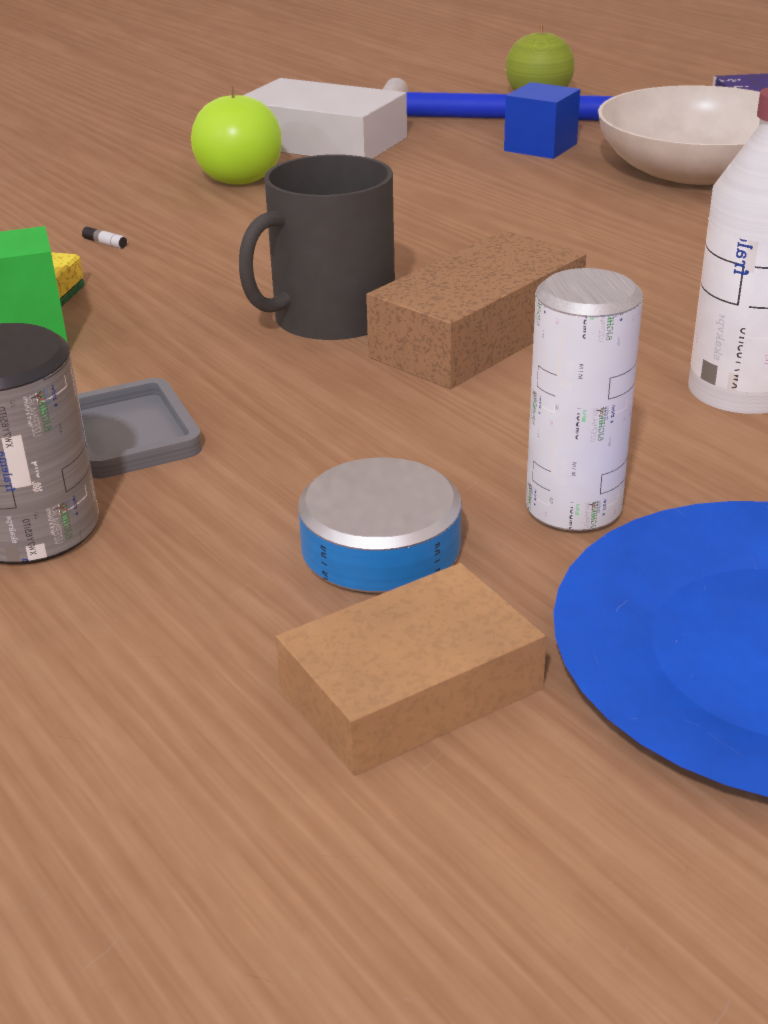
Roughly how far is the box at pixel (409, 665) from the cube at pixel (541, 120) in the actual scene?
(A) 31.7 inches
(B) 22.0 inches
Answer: (A) 31.7 inches
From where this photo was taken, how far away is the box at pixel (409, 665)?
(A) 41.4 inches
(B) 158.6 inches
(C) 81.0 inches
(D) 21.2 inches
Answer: (D) 21.2 inches
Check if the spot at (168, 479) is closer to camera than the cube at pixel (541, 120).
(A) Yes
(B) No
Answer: (A) Yes
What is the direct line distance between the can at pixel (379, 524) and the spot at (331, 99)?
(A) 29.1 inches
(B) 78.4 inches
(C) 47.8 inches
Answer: (A) 29.1 inches
